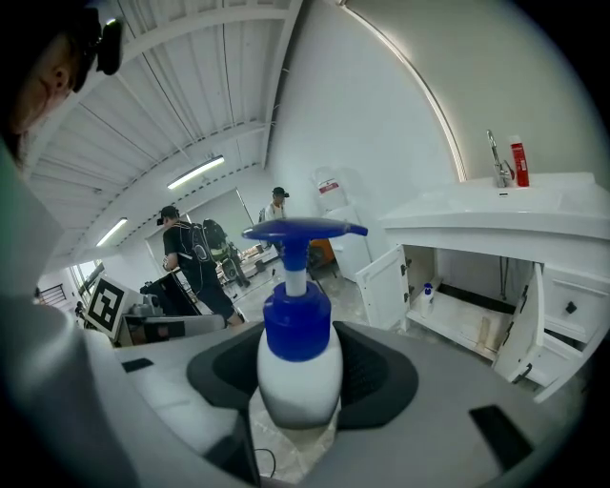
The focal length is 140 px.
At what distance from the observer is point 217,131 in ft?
6.172

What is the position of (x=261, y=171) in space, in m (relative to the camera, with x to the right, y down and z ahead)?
(-1.245, -2.250, 3.856)

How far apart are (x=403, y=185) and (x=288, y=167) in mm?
2203

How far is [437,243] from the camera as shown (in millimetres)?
447

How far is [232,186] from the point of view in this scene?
3667 millimetres

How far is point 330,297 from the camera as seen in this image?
1582mm

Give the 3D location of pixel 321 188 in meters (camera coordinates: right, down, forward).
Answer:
(0.186, -0.632, 1.461)

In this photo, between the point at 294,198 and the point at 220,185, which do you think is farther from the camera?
the point at 220,185

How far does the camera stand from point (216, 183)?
3.500 metres

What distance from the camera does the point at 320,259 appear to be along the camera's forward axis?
171.3 centimetres

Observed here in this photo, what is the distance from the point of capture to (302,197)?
8.511 ft

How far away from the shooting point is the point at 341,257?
1.663 metres

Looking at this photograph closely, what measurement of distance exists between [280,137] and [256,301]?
117.03 inches

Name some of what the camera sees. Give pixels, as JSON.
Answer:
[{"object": "red bottle", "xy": [519, 164]}]

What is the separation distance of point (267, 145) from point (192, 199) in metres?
2.527

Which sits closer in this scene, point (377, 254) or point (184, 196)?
point (377, 254)

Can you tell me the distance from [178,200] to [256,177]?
7.644ft
